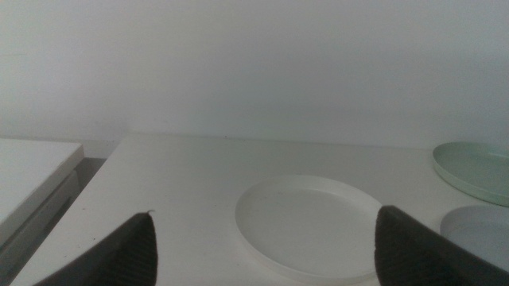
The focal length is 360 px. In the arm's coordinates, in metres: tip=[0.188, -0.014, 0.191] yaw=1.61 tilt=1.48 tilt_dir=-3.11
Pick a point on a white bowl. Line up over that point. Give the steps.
White bowl: at (306, 222)
Going straight down, the gripper lands: below the image
Offset right in the image ≈ 0.079 m
Offset up in the image ≈ 0.258 m
Image right, in the arm's axes = (cos(yaw), sin(yaw)) = (cos(1.61), sin(1.61)) = (-0.039, 0.999)
Image up, in the arm's axes = (-sin(yaw), cos(yaw)) = (-0.999, -0.039)
Move = offset right · image right + offset up · image up = 0.079 · (-0.039, 0.999) + 0.258 · (-0.999, -0.039) = (-0.261, 0.069) m
Target = tip + move = (0.188, -0.014) + (-0.261, 0.069) = (-0.073, 0.055) m
Distance to move = √((-0.261)² + 0.069²) = 0.270 m
Lined up before the move (within 0.02 m)? 0.270 ≥ 0.02, so no
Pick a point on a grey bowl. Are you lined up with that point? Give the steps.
Grey bowl: at (477, 226)
Going straight down, the gripper lands: below the image
Offset right in the image ≈ 0.297 m
Offset up in the image ≈ 0.269 m
Image right, in the arm's axes = (cos(yaw), sin(yaw)) = (cos(1.61), sin(1.61)) = (-0.039, 0.999)
Image up, in the arm's axes = (-sin(yaw), cos(yaw)) = (-0.999, -0.039)
Move = offset right · image right + offset up · image up = 0.297 · (-0.039, 0.999) + 0.269 · (-0.999, -0.039) = (-0.280, 0.286) m
Target = tip + move = (0.188, -0.014) + (-0.280, 0.286) = (-0.092, 0.272) m
Distance to move = √((-0.280)² + 0.286²) = 0.400 m
Lined up (within 0.02 m)? 0.400 ≥ 0.02, so no
